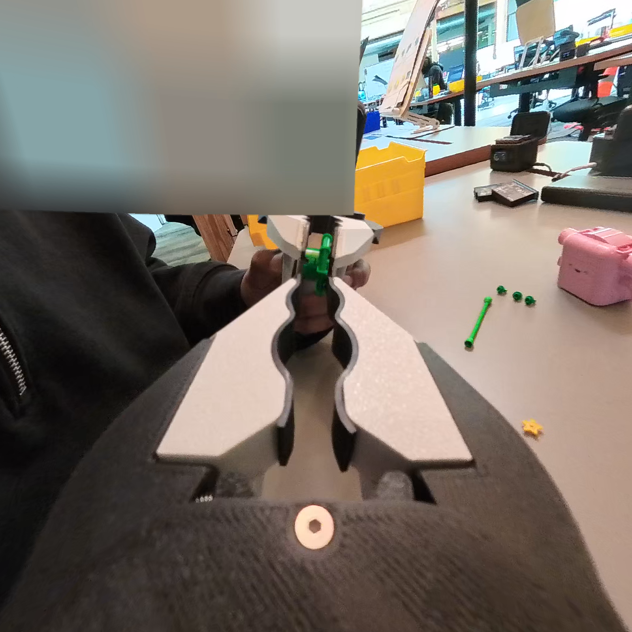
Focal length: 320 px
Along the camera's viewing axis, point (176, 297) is 349 mm out.
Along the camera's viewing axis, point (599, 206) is 395 mm out.
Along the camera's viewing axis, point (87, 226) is 259 mm out.
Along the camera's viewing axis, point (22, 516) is 150 mm out.
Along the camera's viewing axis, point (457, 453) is 66 mm out.
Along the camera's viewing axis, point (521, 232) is 398 mm out.
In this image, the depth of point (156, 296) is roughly 303 mm.
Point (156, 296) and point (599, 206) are 529 mm apart.
